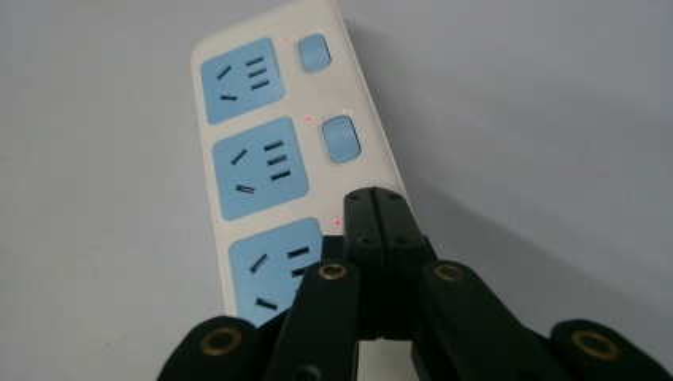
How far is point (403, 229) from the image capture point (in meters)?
0.079

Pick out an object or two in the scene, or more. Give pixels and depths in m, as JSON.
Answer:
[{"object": "strip", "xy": [262, 143], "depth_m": 0.131}]

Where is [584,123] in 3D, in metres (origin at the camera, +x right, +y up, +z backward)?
(0.100, 0.027, -0.137)

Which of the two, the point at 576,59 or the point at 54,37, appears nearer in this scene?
the point at 576,59

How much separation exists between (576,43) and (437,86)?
0.061 meters

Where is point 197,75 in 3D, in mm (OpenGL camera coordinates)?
(-60, 51, -150)

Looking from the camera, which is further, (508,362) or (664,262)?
(664,262)

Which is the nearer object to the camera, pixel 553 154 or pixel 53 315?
pixel 553 154

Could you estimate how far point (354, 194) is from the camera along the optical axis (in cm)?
9.9

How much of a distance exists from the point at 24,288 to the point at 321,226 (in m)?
0.165

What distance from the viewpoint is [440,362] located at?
6.3 centimetres

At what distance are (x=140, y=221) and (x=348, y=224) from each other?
0.130 m

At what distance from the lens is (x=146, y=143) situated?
0.180 meters

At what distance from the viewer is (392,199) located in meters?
0.092

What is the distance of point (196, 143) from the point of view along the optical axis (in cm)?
17.3

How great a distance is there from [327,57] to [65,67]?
18.4cm

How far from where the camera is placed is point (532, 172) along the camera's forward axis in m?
0.136

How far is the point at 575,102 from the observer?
0.140 meters
